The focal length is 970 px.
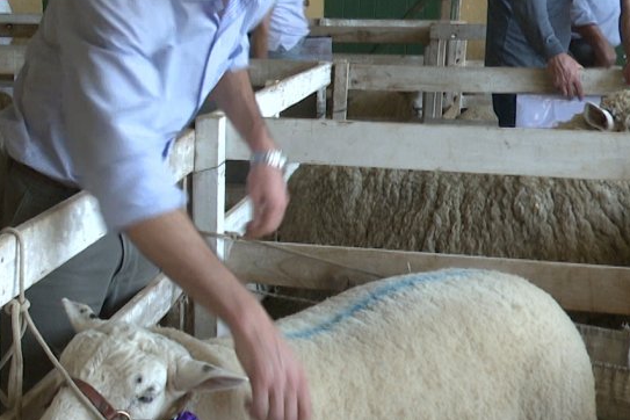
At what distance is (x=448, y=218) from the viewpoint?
389 centimetres

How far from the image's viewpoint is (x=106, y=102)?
4.99ft

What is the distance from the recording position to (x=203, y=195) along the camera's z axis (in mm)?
2626

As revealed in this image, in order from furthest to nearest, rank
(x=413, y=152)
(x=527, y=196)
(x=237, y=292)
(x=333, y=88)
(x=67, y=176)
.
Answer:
(x=333, y=88) > (x=527, y=196) > (x=413, y=152) > (x=67, y=176) > (x=237, y=292)

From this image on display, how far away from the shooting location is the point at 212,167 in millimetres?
2590

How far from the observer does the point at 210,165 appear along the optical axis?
2590 mm

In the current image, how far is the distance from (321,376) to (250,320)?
21.7 inches

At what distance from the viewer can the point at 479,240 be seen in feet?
12.6

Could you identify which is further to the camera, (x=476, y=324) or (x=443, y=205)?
(x=443, y=205)

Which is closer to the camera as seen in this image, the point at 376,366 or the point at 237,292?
the point at 237,292

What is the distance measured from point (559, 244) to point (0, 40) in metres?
5.70

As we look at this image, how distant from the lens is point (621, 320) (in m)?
3.58

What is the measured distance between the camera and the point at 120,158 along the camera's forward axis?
1507mm

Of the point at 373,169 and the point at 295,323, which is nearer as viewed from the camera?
the point at 295,323

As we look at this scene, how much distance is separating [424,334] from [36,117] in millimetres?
950

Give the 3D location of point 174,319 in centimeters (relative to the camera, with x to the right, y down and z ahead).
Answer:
(-41, 32, 279)

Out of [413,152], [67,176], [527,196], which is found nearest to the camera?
[67,176]

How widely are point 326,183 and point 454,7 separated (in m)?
8.76

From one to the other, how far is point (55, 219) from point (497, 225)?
240 cm

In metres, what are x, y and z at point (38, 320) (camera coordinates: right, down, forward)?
(-0.58, 0.23, 1.98)

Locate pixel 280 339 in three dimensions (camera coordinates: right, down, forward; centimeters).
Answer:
(-5, 20, 150)

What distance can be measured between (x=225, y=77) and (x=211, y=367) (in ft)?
2.77

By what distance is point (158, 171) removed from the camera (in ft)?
5.06
